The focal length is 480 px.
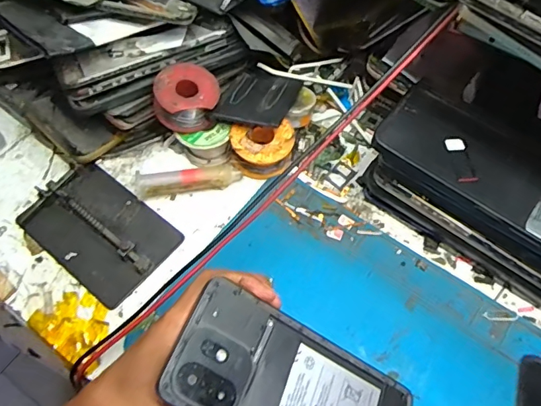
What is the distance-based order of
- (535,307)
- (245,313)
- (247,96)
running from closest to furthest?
1. (245,313)
2. (535,307)
3. (247,96)

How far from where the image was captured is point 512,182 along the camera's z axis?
1.097 ft

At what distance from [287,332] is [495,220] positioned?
0.156m

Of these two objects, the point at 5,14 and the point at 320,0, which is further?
the point at 320,0

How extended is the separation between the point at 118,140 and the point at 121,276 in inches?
4.98

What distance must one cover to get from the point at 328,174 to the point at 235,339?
0.193 metres

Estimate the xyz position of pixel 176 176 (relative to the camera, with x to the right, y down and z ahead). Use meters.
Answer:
(-0.078, -0.022, 0.397)

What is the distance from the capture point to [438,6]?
1.040 feet

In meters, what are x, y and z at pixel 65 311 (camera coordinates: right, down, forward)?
(-0.152, 0.081, 0.356)

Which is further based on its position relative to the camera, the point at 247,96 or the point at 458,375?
the point at 247,96

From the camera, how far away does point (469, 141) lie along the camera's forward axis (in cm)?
35.4

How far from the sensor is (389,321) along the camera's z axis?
0.355 m

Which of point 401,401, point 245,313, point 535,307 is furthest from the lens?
point 535,307

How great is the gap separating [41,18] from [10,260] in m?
0.200

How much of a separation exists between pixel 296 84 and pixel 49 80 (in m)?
0.229

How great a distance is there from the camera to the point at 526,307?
36.3 centimetres

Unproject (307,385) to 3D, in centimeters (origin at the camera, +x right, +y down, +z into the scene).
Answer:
(2.3, 11.0, 28.8)

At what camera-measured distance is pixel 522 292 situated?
0.368 meters

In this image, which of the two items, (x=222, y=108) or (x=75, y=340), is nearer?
(x=75, y=340)

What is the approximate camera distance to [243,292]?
0.289 metres

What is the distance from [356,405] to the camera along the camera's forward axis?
0.300 m

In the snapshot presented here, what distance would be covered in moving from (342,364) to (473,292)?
0.130 metres

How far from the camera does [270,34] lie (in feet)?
1.397
